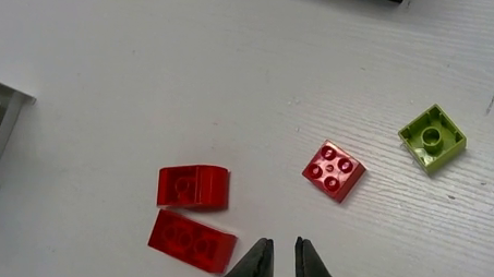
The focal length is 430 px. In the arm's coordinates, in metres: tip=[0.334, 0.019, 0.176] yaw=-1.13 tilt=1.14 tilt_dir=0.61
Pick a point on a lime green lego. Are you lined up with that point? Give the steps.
Lime green lego: pixel (431, 135)
Going straight down, the gripper lands at: (372, 274)
Offset right in the picture ≈ 0.045 m
Offset up in the picture ≈ 0.093 m
Picture right, in the arm's axes = (cos(yaw), sin(yaw)) = (cos(-1.13), sin(-1.13)) = (0.427, -0.904)
Picture up, in the arm's axes = (-sin(yaw), cos(yaw)) = (0.904, 0.427)
Move = offset right × picture right + offset up × picture up = 0.045 × (0.427, -0.904) + 0.093 × (0.904, 0.427) = (0.103, -0.001) m
Goal = tip + move = (0.334, 0.019) + (0.103, -0.001) = (0.437, 0.018) m
Distance to move = √(0.103² + (-0.001)²) = 0.103 m
Lined up (within 0.02 m)? 0.103 ≥ 0.02, so no
